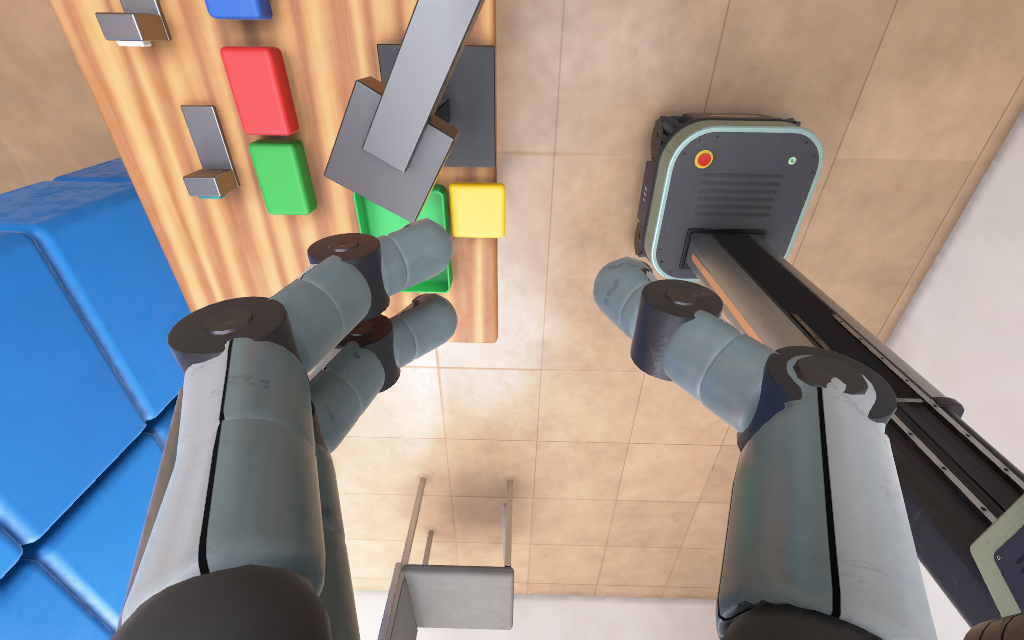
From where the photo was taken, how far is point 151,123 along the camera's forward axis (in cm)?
66.9

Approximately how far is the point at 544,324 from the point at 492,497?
116.3 cm

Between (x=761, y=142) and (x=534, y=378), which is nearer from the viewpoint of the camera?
(x=761, y=142)

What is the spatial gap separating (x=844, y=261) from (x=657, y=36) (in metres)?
1.059

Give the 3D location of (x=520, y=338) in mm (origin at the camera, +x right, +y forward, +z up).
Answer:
(35, 1828, -77)

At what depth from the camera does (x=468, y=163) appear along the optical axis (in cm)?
67.7

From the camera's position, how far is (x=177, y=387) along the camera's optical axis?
1250mm

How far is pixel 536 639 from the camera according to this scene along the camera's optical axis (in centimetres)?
275.6

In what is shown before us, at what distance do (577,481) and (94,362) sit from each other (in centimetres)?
199.6

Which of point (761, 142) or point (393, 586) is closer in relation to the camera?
point (761, 142)

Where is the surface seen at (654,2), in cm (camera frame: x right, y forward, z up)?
(39.0, 120.6, 86.9)

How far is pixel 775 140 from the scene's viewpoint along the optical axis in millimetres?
1158

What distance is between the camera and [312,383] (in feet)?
0.313

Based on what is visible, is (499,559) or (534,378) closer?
(534,378)

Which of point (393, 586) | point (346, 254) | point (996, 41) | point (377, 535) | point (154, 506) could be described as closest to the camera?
point (154, 506)

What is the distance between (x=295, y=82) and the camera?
2.083ft

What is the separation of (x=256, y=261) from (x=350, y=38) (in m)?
0.413

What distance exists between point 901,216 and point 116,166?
2.491 metres

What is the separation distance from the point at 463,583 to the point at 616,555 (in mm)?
1175

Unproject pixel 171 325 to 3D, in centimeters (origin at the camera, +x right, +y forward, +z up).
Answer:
(-94.5, 122.3, -1.5)

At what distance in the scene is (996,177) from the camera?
55.09 inches

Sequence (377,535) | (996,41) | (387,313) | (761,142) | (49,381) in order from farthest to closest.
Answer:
(377,535) → (996,41) → (761,142) → (49,381) → (387,313)

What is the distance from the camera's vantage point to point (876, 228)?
1541 mm
